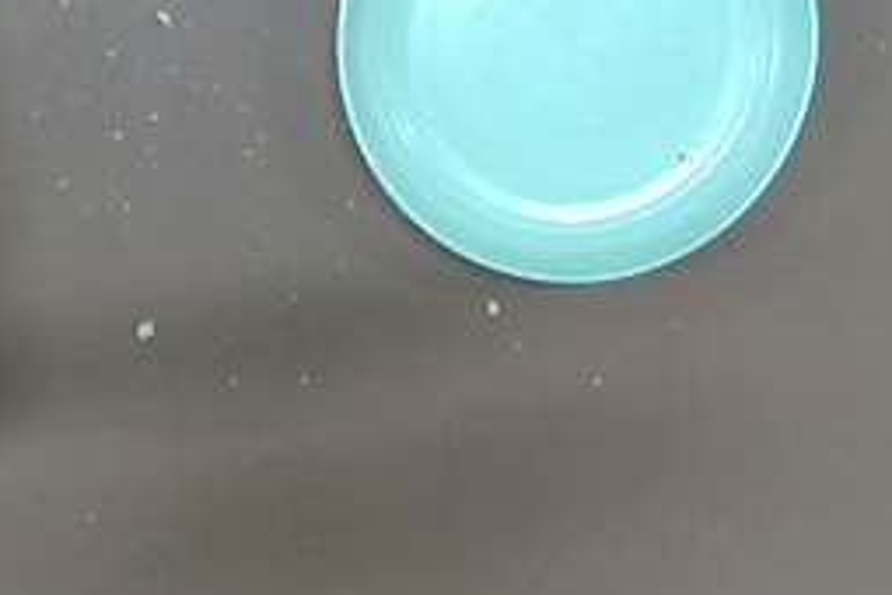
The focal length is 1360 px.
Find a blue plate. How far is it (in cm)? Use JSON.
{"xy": [575, 5], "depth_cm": 57.0}
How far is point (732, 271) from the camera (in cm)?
59.9
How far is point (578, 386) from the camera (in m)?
0.604
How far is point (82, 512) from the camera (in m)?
0.602
